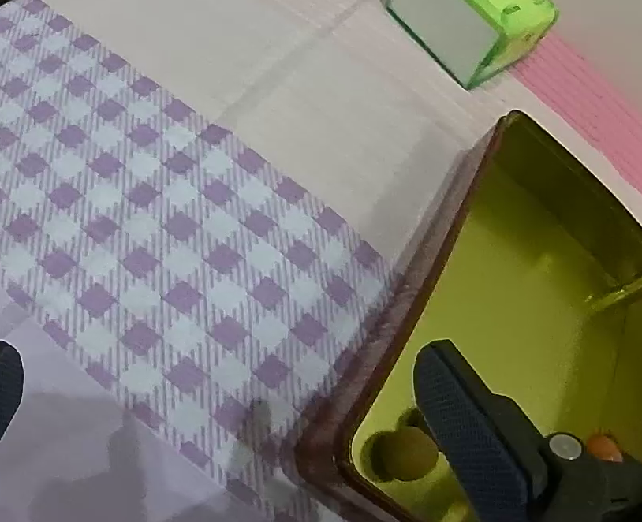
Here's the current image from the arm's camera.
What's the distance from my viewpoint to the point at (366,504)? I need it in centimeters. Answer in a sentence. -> The camera is separated from the point at (366,504) by 16.9 cm.
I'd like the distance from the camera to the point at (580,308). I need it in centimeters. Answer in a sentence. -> The point at (580,308) has a depth from the camera of 29.3 cm.
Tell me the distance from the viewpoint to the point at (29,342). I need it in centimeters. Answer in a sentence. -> The point at (29,342) appears at a camera distance of 17.3 cm.
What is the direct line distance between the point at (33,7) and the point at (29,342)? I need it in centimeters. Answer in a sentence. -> A straight line from the point at (33,7) to the point at (29,342) would be 21.4 cm long.
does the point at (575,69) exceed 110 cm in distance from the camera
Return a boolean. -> False
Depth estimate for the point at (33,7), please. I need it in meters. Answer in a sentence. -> Along the camera's viewing axis, the point at (33,7) is 0.236 m out.
